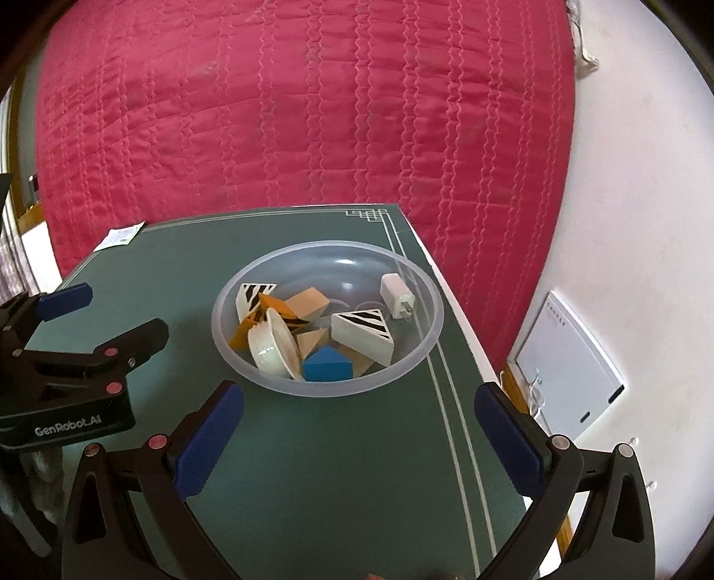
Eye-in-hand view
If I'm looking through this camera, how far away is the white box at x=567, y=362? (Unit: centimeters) Depth: 62.2 cm.
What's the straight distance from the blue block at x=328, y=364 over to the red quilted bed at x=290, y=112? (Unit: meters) My estimate is 0.517 m.
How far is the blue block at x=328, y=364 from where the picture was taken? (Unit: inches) 8.0 in or so.
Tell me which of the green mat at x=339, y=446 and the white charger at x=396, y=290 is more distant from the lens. My answer is the white charger.
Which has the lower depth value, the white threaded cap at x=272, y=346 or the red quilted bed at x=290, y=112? The white threaded cap is nearer.
